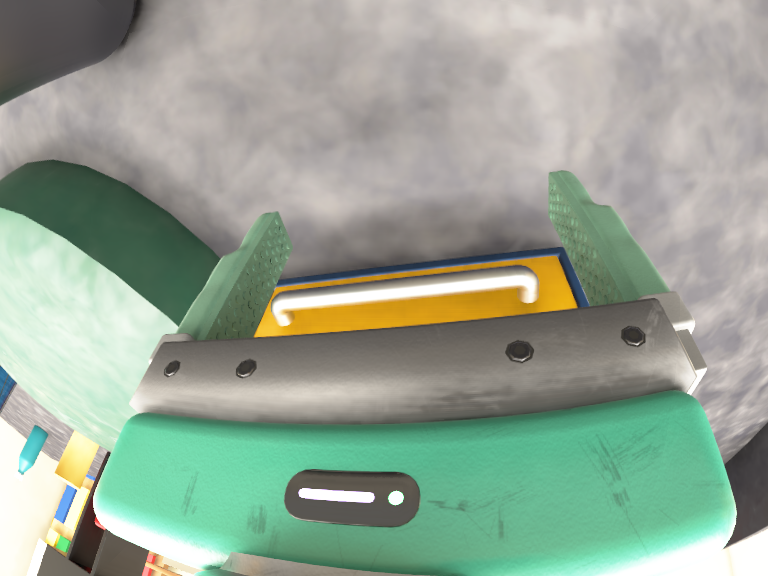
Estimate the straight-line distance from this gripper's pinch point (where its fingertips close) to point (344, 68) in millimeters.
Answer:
90

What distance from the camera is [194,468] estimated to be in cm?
5.2

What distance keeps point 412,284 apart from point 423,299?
3.3cm

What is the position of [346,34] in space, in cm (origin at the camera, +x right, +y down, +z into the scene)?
(-1.9, -12.7, 15.8)

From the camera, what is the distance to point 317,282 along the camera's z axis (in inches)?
10.15

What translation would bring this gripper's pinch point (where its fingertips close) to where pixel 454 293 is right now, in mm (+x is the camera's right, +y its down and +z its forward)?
(24, 34, 40)

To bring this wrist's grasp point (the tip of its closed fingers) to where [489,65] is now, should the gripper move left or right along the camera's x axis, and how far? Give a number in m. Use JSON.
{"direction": "right", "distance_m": 0.042}

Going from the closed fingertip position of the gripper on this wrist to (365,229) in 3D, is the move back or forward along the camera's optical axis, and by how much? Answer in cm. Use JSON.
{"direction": "forward", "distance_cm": 8.7}

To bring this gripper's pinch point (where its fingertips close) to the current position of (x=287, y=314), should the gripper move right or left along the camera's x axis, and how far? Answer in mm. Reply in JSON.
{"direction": "left", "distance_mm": 67}

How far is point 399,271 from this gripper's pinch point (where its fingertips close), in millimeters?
99

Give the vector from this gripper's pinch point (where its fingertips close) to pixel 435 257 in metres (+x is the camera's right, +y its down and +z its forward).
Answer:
(0.023, 0.012, 0.097)

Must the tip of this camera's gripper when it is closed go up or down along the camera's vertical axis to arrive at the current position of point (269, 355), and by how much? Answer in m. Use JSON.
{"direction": "down", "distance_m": 0.045}

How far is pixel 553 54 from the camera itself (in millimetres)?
152

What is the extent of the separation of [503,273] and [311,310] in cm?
12.1

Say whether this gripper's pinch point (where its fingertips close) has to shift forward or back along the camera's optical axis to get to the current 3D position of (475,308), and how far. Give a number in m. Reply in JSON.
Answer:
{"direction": "forward", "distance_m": 0.057}

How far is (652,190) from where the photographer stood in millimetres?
192

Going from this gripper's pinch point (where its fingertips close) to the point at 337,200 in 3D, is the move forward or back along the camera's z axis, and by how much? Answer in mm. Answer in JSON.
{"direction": "forward", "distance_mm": 75}

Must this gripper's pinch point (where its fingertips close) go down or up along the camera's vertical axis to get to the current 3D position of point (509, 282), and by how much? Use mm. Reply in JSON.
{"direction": "down", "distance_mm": 29}

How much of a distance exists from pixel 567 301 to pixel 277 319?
6.54 inches

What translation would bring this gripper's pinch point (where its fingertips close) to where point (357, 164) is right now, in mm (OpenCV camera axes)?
(-26, -39, 58)
